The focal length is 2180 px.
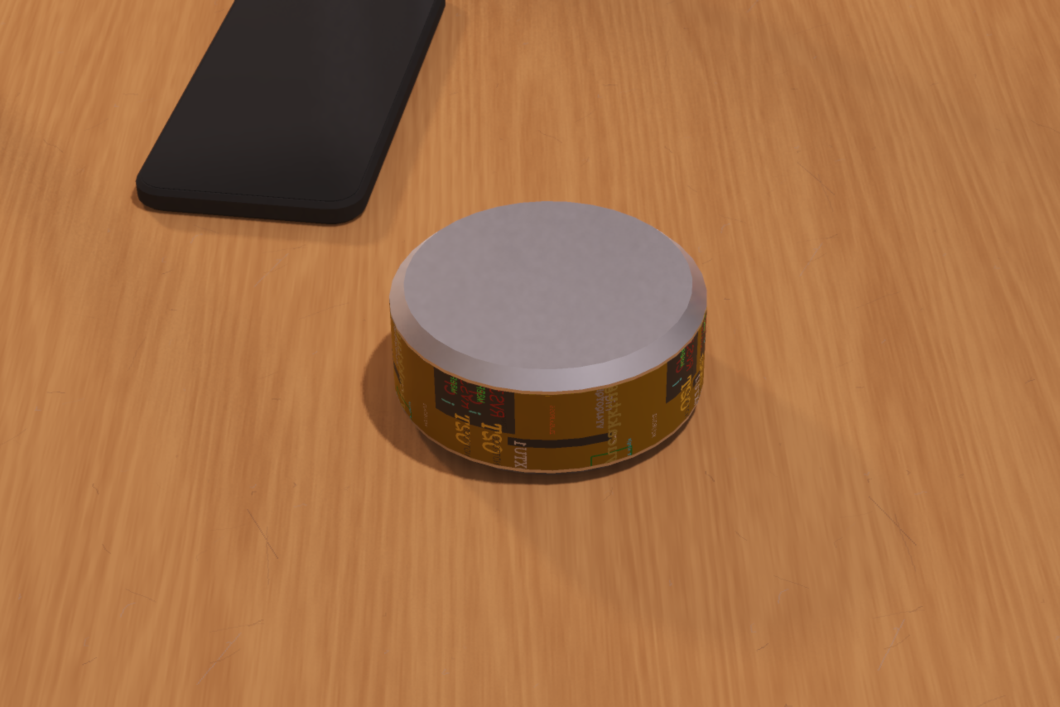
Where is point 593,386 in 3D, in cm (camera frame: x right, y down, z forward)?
(1.6, 0.8, 55.0)

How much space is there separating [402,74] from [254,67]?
5.0 centimetres

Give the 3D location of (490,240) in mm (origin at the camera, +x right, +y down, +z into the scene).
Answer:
(-11, -31, 596)

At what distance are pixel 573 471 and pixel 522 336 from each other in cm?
3.8

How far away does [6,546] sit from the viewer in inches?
21.71

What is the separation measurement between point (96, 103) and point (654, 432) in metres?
0.26

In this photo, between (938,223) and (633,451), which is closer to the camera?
(633,451)

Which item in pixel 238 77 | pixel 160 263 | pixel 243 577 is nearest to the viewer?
pixel 243 577

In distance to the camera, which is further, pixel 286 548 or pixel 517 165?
pixel 517 165

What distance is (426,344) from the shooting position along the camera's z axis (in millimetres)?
562

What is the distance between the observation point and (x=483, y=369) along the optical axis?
0.55m

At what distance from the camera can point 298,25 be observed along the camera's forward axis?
74.8 cm

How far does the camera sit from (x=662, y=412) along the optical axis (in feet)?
1.86

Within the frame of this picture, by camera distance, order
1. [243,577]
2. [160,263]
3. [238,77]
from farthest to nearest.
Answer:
[238,77] > [160,263] > [243,577]

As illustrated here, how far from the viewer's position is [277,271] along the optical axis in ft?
2.12

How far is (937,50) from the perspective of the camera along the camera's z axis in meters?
0.75

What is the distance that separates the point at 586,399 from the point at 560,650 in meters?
0.07

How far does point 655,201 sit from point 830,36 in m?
0.12

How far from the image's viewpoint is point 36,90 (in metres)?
0.73

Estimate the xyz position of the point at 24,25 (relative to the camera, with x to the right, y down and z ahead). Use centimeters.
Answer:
(-17.8, -11.6, 76.7)

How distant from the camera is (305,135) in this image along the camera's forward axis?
691 mm

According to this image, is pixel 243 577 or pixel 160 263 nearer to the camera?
pixel 243 577

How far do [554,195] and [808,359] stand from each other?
110 millimetres
